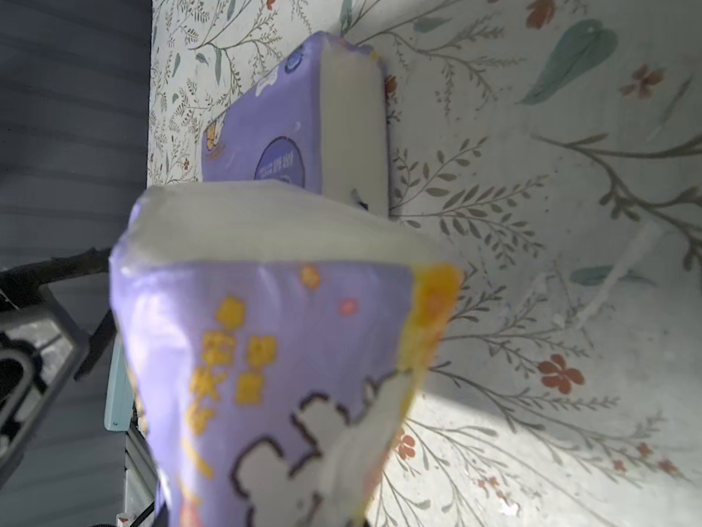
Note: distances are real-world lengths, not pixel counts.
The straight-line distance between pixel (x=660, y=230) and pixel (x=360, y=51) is 0.15 m.
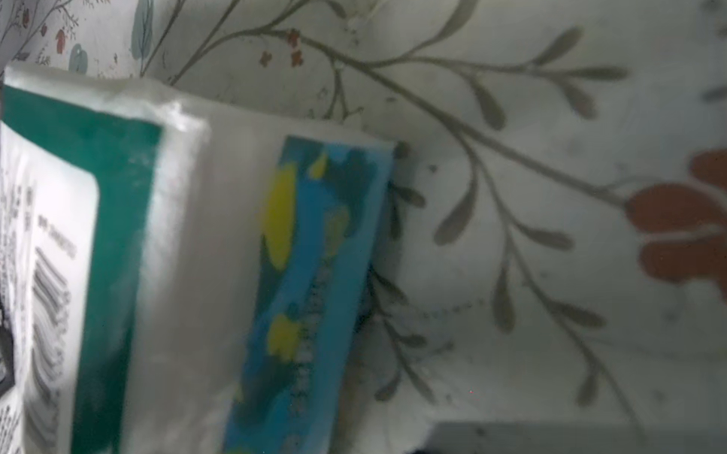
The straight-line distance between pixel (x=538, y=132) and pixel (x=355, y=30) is 0.04 m.
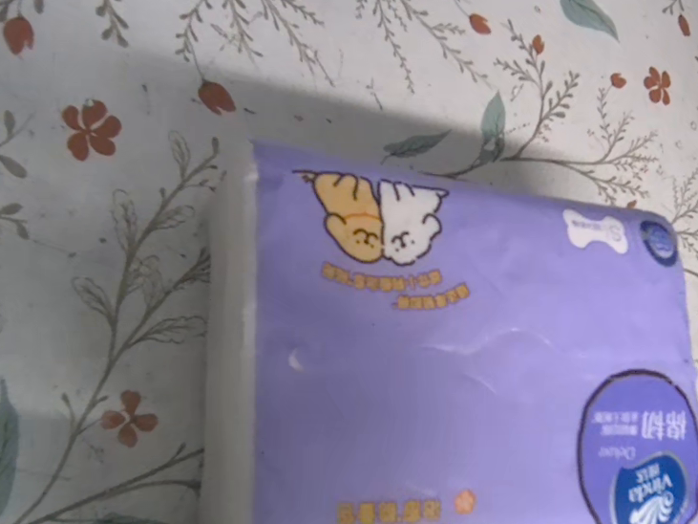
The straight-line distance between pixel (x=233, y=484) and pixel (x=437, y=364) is 0.05 m.
